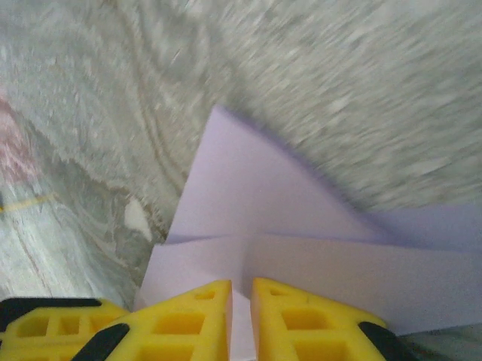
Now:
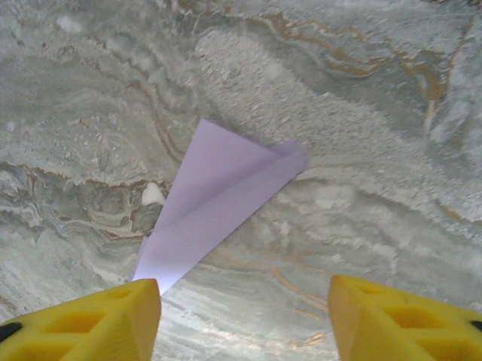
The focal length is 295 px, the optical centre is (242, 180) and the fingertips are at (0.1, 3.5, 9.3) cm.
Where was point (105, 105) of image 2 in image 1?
[78, 38]
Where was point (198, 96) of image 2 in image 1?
[208, 46]
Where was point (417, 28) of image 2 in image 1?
out of view
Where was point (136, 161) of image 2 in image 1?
[117, 153]
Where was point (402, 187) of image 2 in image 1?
out of view
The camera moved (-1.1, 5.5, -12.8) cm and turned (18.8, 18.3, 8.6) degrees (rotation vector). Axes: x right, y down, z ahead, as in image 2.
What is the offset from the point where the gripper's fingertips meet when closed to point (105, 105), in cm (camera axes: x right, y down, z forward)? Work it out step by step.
In image 1: (78, 38)
Lens distortion: small
Corrected for the turn = (78, 38) rotated by (-18.8, -18.3, -8.6) degrees = (-69, 159)
Parallax in x = -69 - 105 = -174 px
Pixels from centre = -69 - 242 = -311 px
Depth = (focal length · move right - pixels from centre · move ahead) / parallax = (295 · (-1.1) - (-311) · (-12.8)) / (-174) = (-324.5 - 3980.8) / (-174) = -4305.3 / (-174) = 24.7 cm
Right of the camera = (x - centre x) · depth / focal length = (105 - 242) · 24.7 / 295 = -11.5 cm
Down from the camera = (y - centre y) · depth / focal length = (105 - 180) · 24.7 / 295 = -6.3 cm
Offset = (right, down, depth) - fingertips = (-11.5, -6.3, 24.7) - (0.1, 3.5, 9.3) = (-11.6, -9.8, 15.4) cm
Would closing now pinch that exact spot? no
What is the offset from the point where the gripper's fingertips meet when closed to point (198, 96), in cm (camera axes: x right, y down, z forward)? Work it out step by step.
In image 1: (208, 46)
Lens distortion: small
Corrected for the turn = (208, 46) rotated by (-18.8, -18.3, -8.6) degrees = (99, 158)
Parallax in x = 99 - 198 = -99 px
Pixels from centre = 99 - 242 = -143 px
Depth = (focal length · move right - pixels from centre · move ahead) / parallax = (295 · (-1.1) - (-143) · (-12.8)) / (-99) = (-324.5 - 1830.4) / (-99) = -2154.9 / (-99) = 21.8 cm
Right of the camera = (x - centre x) · depth / focal length = (198 - 242) · 21.8 / 295 = -3.3 cm
Down from the camera = (y - centre y) · depth / focal length = (96 - 180) · 21.8 / 295 = -6.2 cm
Offset = (right, down, depth) - fingertips = (-3.3, -6.2, 21.8) - (0.1, 3.5, 9.3) = (-3.4, -9.7, 12.5) cm
Would closing now pinch that exact spot? no
